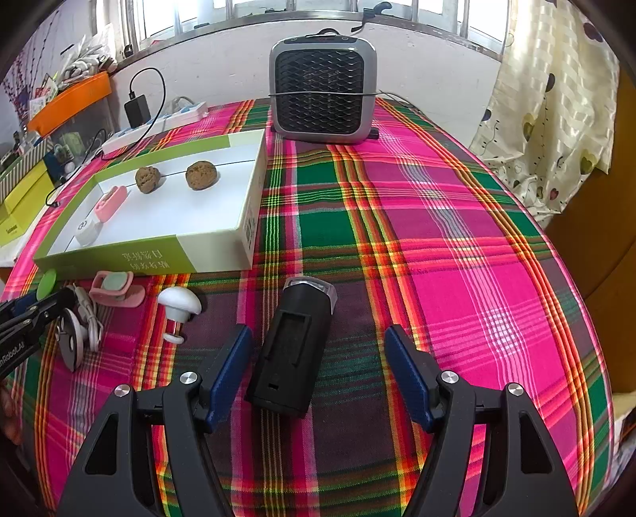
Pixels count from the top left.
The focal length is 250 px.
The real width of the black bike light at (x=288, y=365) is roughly 2.6 centimeters.
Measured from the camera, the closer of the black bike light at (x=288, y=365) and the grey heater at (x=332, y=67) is the black bike light.
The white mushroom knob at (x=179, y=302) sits 11.1 centimeters from the camera.
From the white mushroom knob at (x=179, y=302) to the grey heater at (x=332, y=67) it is 24.4 centimeters.
